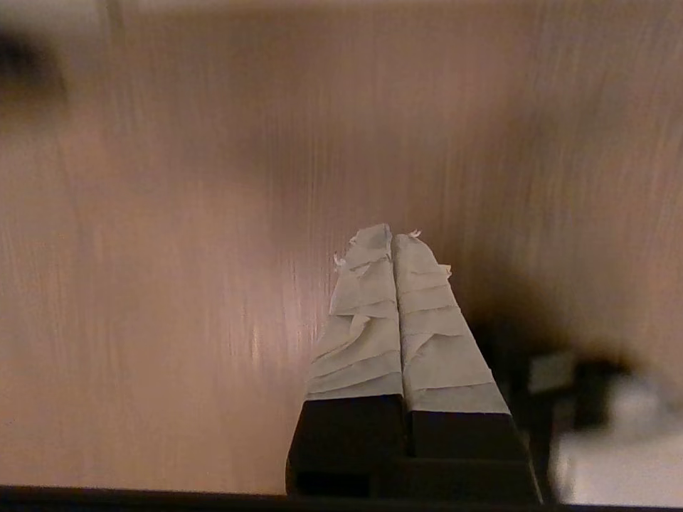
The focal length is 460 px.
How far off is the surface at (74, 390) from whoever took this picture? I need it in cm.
Approximately 73.3 centimeters
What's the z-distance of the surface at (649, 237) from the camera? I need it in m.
Approximately 0.860 meters
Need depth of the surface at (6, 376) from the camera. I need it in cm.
Approximately 69.9 centimeters
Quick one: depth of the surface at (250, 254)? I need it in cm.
Approximately 71.0 centimeters
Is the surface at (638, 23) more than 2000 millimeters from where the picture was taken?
No
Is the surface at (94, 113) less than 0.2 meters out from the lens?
No
